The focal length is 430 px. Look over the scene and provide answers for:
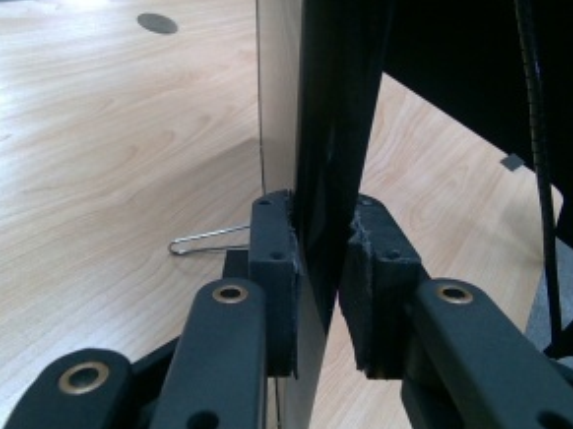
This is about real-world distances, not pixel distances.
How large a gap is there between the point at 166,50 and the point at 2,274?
323 mm

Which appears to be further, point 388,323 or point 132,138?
point 132,138

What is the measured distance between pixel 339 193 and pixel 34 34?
461 millimetres

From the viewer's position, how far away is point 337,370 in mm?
287

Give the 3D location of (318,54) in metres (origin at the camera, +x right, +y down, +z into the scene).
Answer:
(0.005, -0.026, 0.070)

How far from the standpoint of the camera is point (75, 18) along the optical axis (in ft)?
1.526

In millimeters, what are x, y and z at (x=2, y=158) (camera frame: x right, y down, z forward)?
(-210, -42, 308)

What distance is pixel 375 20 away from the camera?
65 mm

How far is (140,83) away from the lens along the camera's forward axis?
0.425 metres

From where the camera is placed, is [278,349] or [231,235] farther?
[231,235]

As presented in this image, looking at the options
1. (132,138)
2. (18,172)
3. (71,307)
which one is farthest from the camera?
(132,138)

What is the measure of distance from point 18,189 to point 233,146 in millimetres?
185

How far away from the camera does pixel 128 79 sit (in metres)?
0.422

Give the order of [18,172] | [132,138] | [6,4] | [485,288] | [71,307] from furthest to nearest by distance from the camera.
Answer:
[6,4] > [485,288] > [132,138] > [18,172] > [71,307]

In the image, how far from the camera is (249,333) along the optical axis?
0.211 ft

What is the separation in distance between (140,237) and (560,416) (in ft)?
0.946

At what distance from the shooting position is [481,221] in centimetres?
46.2

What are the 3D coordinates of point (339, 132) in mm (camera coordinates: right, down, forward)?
(9, -14, 76)

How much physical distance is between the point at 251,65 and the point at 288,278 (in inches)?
19.01

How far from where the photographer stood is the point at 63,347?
23.6cm

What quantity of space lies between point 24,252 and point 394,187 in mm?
340

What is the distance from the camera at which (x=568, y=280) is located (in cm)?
135.4

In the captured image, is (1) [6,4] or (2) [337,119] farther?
(1) [6,4]
